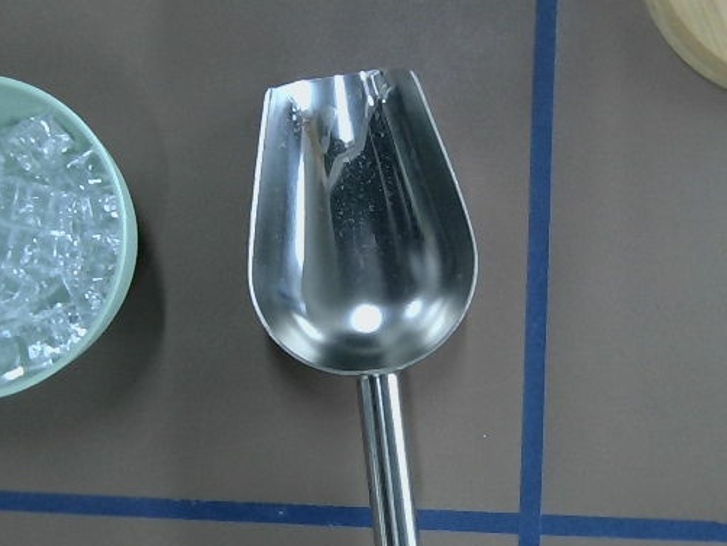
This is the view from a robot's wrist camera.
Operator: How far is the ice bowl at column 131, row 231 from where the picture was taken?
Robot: 28.3 centimetres
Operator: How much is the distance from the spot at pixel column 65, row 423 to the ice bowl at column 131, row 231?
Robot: 11.3 centimetres
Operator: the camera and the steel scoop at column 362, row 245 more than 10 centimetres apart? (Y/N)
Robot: Y
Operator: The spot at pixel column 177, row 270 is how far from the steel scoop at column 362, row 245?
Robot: 9.6 centimetres
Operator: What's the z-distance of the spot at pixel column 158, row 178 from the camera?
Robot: 33.2 centimetres
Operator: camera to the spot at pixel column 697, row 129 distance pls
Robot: 31.6 centimetres
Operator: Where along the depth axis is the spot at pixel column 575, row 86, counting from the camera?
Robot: 32.1 centimetres
